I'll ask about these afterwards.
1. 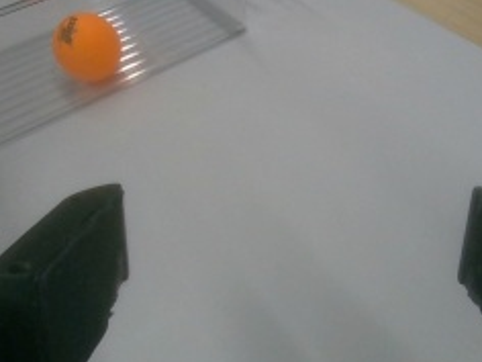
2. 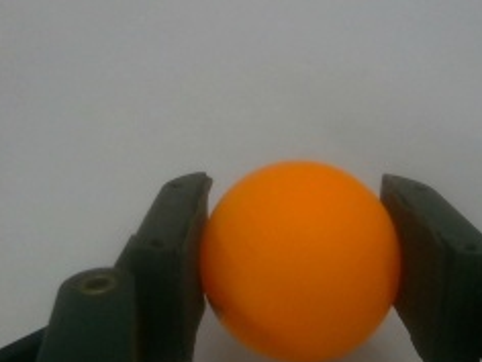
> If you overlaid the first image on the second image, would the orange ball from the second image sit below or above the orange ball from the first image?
Below.
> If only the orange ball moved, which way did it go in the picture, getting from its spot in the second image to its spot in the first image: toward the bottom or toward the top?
Toward the top.
